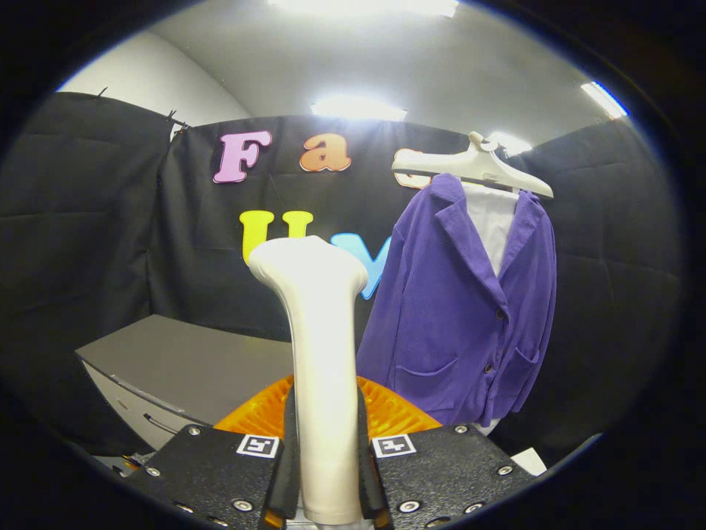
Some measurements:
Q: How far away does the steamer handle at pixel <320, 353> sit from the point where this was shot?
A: The steamer handle at pixel <320, 353> sits about 113 mm away.
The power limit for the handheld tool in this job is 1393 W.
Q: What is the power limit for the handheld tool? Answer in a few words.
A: 1393 W
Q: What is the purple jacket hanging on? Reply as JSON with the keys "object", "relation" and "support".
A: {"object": "purple jacket", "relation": "on", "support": "white hanger"}
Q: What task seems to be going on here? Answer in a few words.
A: Steaming a hanging garment
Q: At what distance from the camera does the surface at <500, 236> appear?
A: Looks like 388 mm.
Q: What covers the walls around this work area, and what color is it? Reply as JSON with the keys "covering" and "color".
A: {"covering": "fabric curtain", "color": "black"}
